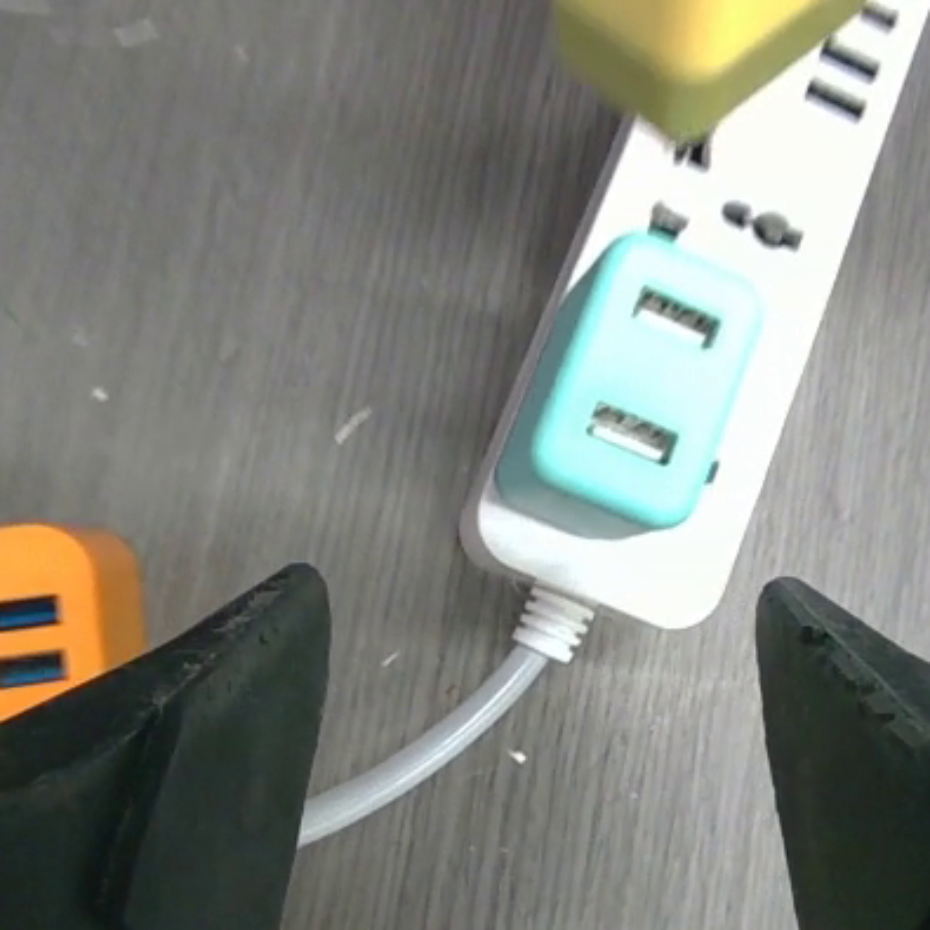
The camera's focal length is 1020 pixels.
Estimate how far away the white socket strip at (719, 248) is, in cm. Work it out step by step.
Actual span ≈ 4.9 cm
Edge pixels: (594, 203), (830, 289)
Apparent span = √((830 - 594)² + (289 - 203)²) = 251 px
Distance from the camera = focal length × actual span / apparent span = 1020 × 4.9 / 251 = 19.9 cm
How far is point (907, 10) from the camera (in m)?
0.209
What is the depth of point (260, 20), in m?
0.218
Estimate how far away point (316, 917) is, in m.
0.200
